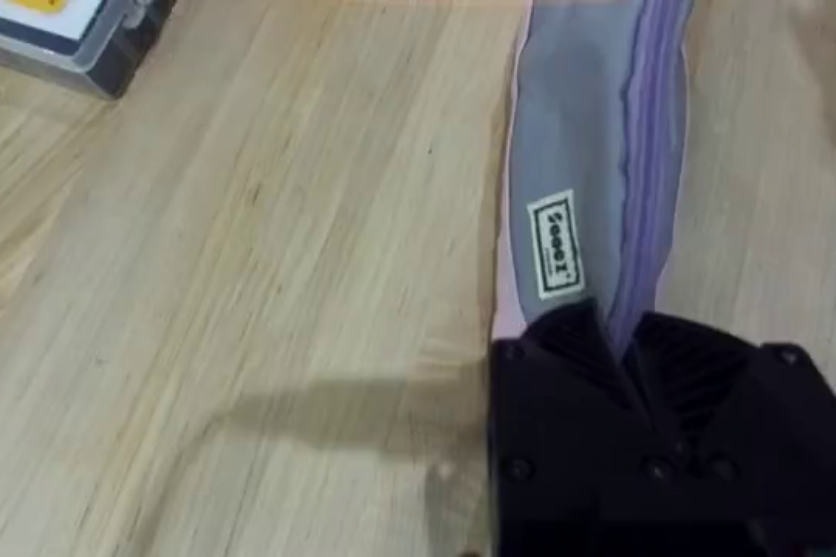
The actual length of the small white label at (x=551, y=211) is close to 3.7 cm.
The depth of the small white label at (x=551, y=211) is 20.9 cm.
